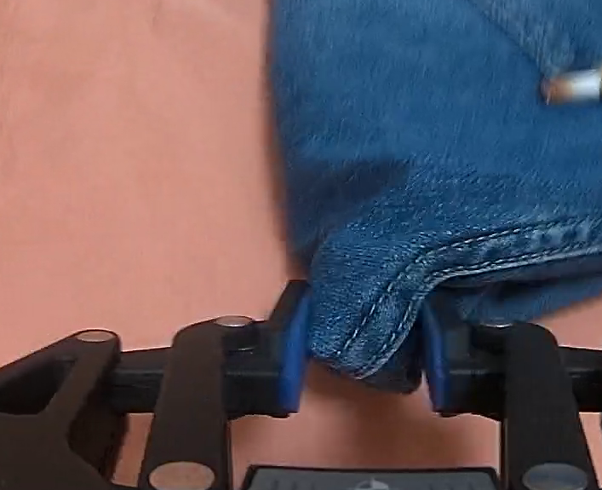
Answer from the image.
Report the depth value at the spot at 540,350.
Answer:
It's about 9.5 centimeters away.
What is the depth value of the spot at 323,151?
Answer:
It's about 18.1 centimeters away.
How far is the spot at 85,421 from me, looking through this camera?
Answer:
Around 8.2 centimeters.
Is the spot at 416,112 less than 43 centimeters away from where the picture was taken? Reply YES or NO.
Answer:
YES.
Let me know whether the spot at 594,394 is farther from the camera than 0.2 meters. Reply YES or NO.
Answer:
NO.
